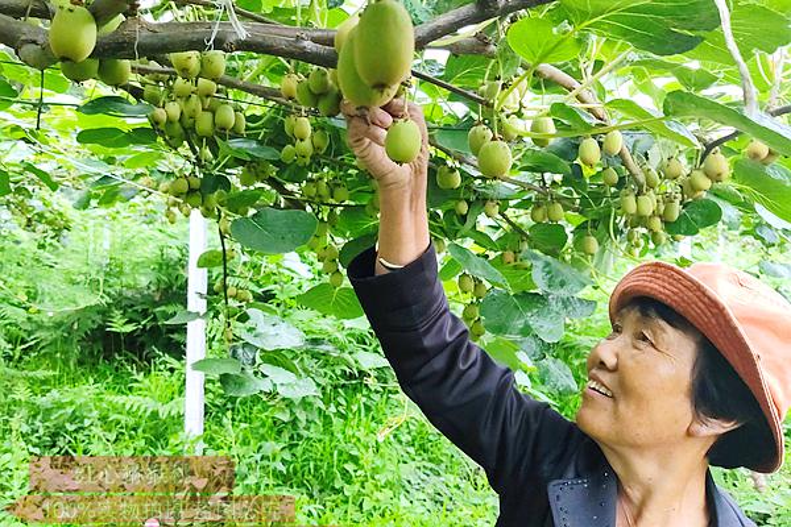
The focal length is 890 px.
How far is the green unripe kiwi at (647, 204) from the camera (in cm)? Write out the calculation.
Edge pixels: (646, 193), (646, 217)
True span ≈ 3.3 cm
Span in pixels = 217 − 193 = 24 px
Distance = focal length × true span / span in pixels = 890 × 3.3 / 24 = 122.4 cm
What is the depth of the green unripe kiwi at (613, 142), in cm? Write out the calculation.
Edge pixels: (613, 130), (613, 156)
True span ≈ 3.2 cm
Span in pixels = 156 − 130 = 26 px
Distance = focal length × true span / span in pixels = 890 × 3.2 / 26 = 109.5 cm
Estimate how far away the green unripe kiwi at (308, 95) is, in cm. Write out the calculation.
Edge pixels: (298, 81), (316, 106)
True span ≈ 2.9 cm
Span in pixels = √((316 − 298)² + (106 − 81)²) = 31 px
Distance = focal length × true span / span in pixels = 890 × 2.9 / 31 = 83.3 cm
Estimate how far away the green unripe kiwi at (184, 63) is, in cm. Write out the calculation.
Edge pixels: (169, 58), (200, 58)
True span ≈ 3.4 cm
Span in pixels = 200 − 169 = 31 px
Distance = focal length × true span / span in pixels = 890 × 3.4 / 31 = 97.6 cm
